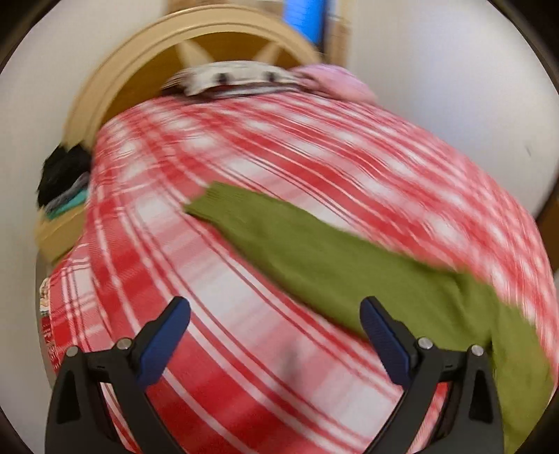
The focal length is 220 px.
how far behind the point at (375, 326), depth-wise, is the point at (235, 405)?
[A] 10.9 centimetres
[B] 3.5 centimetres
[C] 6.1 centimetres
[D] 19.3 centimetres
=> [B] 3.5 centimetres
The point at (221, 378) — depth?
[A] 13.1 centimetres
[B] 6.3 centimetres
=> [A] 13.1 centimetres
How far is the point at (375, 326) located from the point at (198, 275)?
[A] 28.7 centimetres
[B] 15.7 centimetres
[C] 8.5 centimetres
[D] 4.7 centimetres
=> [B] 15.7 centimetres
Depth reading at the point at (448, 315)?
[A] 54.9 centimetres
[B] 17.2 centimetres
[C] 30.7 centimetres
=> [B] 17.2 centimetres
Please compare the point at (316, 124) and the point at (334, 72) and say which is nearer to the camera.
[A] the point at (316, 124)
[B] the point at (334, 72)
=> [A] the point at (316, 124)
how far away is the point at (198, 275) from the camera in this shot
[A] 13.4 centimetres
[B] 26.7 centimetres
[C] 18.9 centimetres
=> [C] 18.9 centimetres
